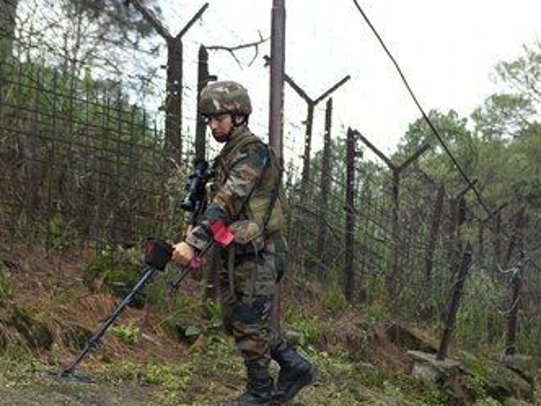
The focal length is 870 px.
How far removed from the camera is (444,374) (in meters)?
6.21

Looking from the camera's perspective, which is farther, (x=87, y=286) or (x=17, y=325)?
(x=87, y=286)

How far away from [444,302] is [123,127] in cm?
431

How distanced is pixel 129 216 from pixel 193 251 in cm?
308

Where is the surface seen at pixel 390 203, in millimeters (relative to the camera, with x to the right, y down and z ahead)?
(1281, 1, 9259)

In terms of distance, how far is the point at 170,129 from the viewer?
291 inches

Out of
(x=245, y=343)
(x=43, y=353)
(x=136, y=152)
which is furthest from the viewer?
(x=136, y=152)

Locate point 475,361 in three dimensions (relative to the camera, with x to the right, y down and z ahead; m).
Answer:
(1.66, 1.29, 6.99)

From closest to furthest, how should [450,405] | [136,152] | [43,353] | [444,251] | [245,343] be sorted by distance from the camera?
[245,343]
[43,353]
[450,405]
[136,152]
[444,251]

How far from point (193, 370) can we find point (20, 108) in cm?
243

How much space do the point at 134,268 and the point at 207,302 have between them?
23.4 inches

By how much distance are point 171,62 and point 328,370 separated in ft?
9.73

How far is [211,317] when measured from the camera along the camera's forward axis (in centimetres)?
634

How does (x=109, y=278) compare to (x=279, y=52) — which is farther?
(x=109, y=278)

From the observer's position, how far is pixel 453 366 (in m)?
6.37

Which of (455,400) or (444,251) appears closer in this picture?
(455,400)

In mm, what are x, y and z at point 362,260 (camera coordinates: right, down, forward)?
(938, 581, 8800)

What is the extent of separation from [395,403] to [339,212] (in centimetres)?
344

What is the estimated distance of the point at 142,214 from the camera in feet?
23.3

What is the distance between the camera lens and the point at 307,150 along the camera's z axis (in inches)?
331

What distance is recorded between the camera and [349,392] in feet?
17.7

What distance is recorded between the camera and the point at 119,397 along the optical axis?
160 inches

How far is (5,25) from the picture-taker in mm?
7229
